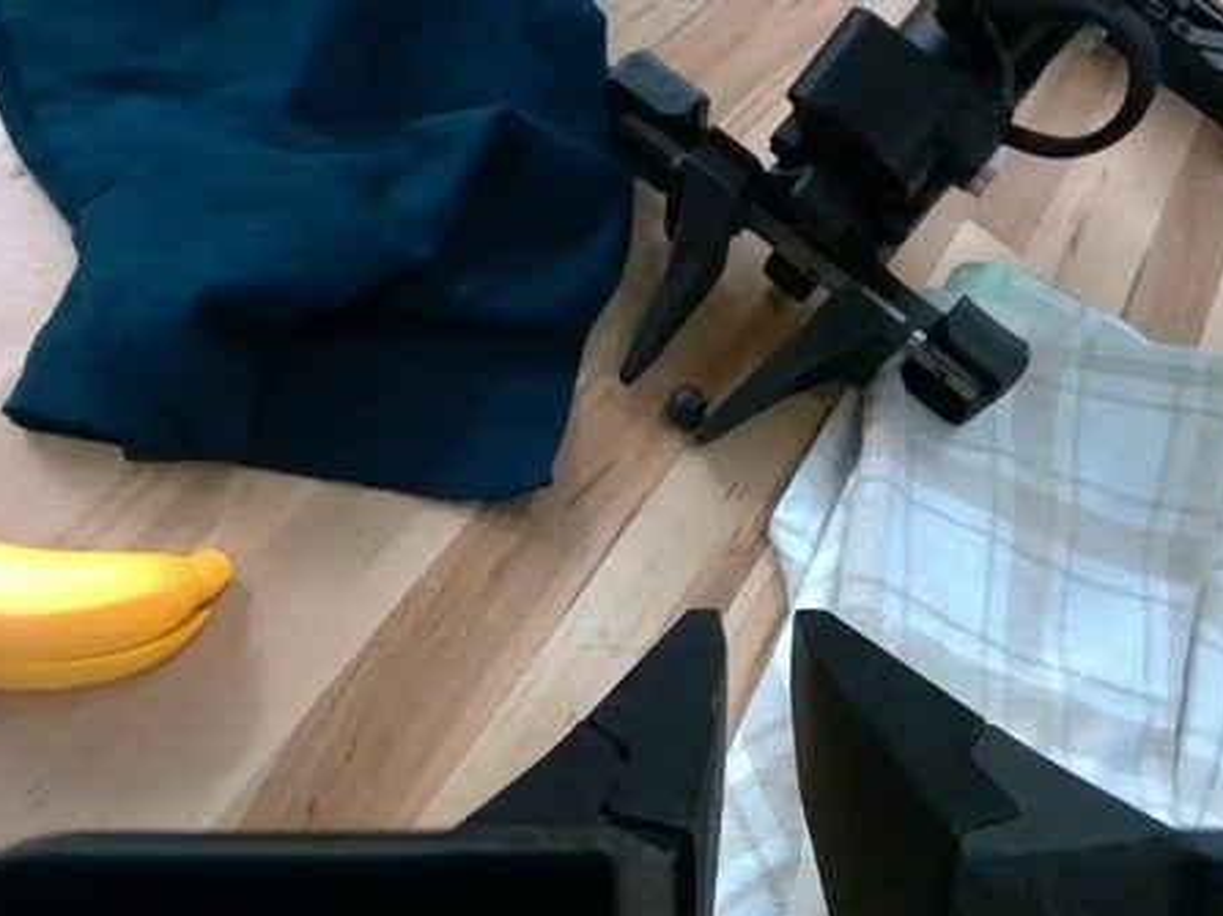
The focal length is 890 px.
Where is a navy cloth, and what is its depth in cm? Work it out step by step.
Position in the image: (330, 223)
Opposite edges: (75, 250), (626, 250)
Apparent span = 626 − 75 = 551 px
Actual span ≈ 17.0 cm
Depth = focal length × actual span / apparent span = 890 × 17.0 / 551 = 27.5 cm
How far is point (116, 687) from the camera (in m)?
0.245
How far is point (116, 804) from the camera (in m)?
0.236
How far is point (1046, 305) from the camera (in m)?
0.370
